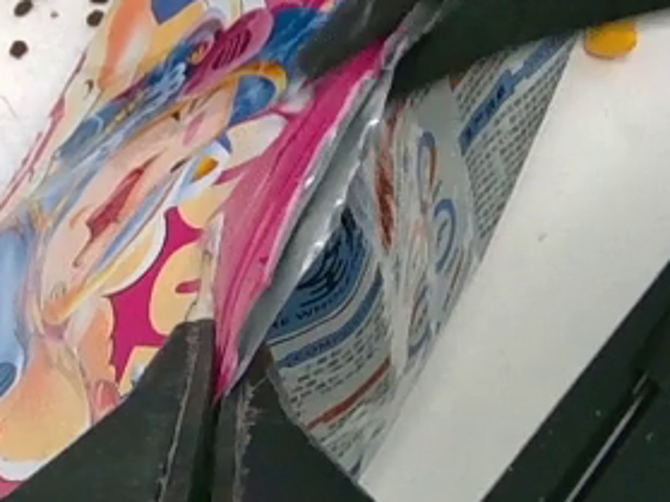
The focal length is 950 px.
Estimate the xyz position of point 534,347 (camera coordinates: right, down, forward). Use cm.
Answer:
(9.6, 4.6, 46.8)

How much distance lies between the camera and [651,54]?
0.54m

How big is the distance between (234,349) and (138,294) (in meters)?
0.06

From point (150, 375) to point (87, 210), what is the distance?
0.387 feet

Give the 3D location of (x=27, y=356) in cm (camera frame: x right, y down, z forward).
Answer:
(-7.5, 2.6, 22.3)

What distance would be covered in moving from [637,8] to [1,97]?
1.250 ft

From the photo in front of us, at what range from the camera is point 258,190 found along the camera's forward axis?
0.504ft

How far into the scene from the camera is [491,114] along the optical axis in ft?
0.95

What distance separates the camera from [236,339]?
129mm

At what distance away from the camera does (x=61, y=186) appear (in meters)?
0.26

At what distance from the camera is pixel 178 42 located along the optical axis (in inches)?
10.67

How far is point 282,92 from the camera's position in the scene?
0.605 ft

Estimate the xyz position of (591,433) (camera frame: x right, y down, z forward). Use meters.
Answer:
(0.122, 0.087, 0.463)

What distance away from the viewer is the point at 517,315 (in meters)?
0.47

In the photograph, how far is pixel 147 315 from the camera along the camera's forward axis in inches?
6.89

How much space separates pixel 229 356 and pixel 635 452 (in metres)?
0.38

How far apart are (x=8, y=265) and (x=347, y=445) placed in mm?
110
